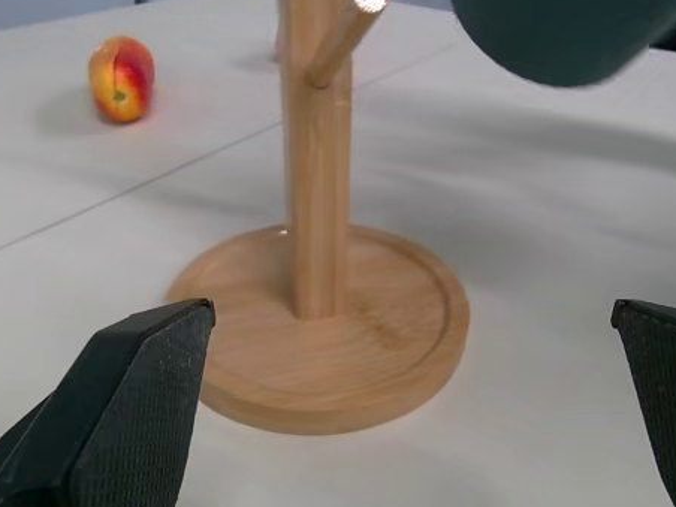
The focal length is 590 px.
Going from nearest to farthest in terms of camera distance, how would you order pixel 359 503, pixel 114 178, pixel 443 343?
pixel 359 503, pixel 443 343, pixel 114 178

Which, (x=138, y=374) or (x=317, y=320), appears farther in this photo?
(x=317, y=320)

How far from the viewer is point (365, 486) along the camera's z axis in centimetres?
18.6

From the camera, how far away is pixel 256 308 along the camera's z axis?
24.8 centimetres

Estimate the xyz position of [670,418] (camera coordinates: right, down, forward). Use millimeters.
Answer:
(47, 23, 81)

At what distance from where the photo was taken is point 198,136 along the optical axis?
16.62 inches

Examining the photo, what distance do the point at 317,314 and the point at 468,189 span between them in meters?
0.160

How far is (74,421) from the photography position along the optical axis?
63 mm

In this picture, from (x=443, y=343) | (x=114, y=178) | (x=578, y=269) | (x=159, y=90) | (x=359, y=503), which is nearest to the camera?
(x=359, y=503)

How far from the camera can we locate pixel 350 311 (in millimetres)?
247

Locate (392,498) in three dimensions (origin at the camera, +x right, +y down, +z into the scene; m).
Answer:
(0.017, 0.078, 0.182)

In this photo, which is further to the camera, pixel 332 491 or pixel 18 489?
pixel 332 491

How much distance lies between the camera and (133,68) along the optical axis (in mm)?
424

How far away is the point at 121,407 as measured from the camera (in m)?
0.068

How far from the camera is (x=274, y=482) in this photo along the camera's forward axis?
187 millimetres

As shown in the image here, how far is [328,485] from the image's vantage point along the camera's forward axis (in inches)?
7.36

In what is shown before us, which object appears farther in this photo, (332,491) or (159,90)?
(159,90)

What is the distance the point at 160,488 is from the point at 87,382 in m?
0.018

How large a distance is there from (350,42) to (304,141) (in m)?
0.052

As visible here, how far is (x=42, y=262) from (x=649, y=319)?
0.905 ft

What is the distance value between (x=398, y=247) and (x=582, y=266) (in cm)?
9.5

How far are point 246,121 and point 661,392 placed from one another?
398 mm

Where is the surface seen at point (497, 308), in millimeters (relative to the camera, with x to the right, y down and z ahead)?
(72, 25, 265)
